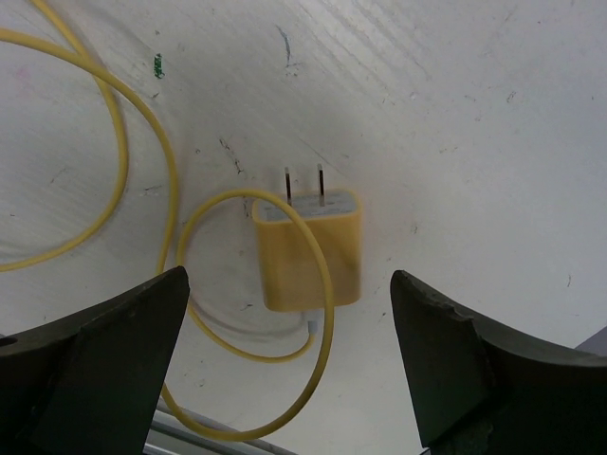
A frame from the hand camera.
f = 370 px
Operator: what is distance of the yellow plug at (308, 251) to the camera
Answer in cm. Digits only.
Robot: 14.0
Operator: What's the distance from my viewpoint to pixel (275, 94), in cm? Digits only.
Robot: 13.8
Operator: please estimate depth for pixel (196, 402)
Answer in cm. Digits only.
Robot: 21.8
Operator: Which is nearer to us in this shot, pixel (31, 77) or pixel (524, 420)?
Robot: pixel (524, 420)
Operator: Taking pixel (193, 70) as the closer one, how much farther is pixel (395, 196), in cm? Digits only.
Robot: 3.3
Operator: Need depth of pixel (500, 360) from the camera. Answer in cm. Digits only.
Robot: 6.5
